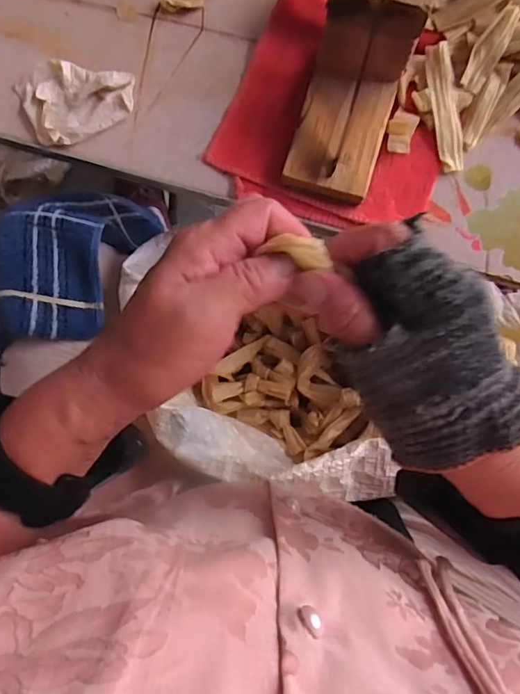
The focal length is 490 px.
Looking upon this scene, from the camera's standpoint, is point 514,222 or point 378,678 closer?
point 378,678

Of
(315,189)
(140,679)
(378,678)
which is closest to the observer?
(140,679)

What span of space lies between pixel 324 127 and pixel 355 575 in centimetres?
28.7

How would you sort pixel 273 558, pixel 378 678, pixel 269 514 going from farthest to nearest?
pixel 269 514, pixel 273 558, pixel 378 678

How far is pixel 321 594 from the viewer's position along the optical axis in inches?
7.88

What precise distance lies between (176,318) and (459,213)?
0.25 m

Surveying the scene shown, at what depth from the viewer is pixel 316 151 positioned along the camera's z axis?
0.35 meters

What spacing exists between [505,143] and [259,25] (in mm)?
204

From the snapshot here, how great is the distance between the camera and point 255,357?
1.661 feet

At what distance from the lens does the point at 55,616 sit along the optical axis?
165 mm

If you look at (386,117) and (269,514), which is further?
(386,117)

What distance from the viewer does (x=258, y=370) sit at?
49.0cm

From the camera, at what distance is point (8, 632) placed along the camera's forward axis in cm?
15.8

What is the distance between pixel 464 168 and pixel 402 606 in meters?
0.30

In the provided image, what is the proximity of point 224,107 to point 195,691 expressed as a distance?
0.36 meters

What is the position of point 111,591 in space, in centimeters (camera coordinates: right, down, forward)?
(-5.3, 8.6, 17.1)

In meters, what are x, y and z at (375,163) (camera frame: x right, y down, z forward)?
(0.081, -0.129, 0.355)

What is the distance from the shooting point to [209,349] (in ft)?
0.71

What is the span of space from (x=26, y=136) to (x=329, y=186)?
0.23m

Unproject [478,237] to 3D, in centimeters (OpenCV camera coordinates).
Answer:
(15.6, -7.8, 36.1)

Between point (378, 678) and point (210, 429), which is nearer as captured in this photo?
point (378, 678)

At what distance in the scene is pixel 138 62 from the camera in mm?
378

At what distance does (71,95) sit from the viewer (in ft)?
1.20
